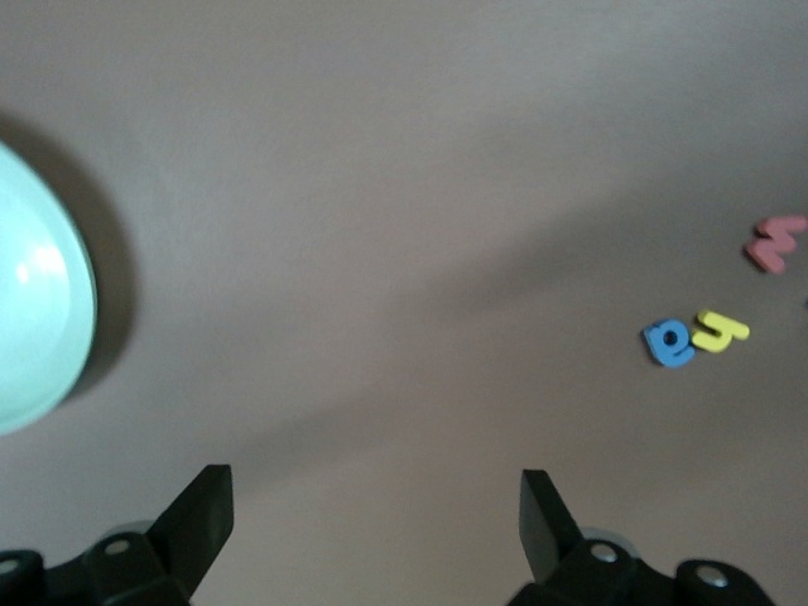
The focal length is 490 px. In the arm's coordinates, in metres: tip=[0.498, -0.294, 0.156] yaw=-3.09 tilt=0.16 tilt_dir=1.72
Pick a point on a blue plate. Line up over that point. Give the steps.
Blue plate: at (46, 270)
Going straight down, the gripper lands at: (387, 343)
Offset right in the picture: about -0.206 m
Offset up in the picture: about 0.056 m
Picture right, in the arm's axes = (cos(yaw), sin(yaw)) = (cos(-3.09), sin(-3.09)) = (-0.999, -0.052)
Picture up, in the arm's axes = (-sin(yaw), cos(yaw)) = (0.052, -0.999)
Move = offset right * picture right + offset up * picture up = -0.206 * (-0.999, -0.052) + 0.056 * (0.052, -0.999) = (0.209, -0.045) m
Goal = tip + move = (0.498, -0.294) + (0.209, -0.045) = (0.707, -0.339) m
Distance to move = sqrt(0.209^2 + (-0.045)^2) = 0.214 m
Lined up to begin with (within 0.02 m)? 0.214 >= 0.02, so no
